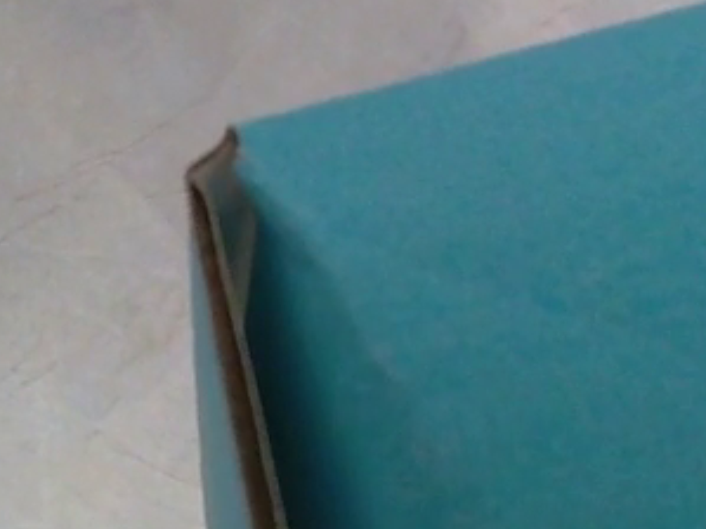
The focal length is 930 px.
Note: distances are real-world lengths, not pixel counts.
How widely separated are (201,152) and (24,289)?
70 mm

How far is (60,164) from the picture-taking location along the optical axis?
0.800ft

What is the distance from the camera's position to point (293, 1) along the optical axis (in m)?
0.303

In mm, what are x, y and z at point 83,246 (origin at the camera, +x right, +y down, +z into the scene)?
(-74, -5, 249)

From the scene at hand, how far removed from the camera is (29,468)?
0.782ft

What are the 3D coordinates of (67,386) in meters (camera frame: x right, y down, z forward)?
(-0.078, 0.033, 0.246)

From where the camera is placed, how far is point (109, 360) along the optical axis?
256mm

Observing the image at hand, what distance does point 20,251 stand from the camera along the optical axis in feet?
0.772

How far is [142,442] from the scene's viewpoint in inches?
10.38

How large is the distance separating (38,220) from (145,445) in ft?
0.237

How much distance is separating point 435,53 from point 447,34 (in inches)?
0.42

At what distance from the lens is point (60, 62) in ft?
0.799

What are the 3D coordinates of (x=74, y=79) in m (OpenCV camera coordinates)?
(-0.076, -0.051, 0.246)

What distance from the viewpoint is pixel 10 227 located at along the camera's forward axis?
234mm

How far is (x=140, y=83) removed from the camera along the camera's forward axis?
262mm
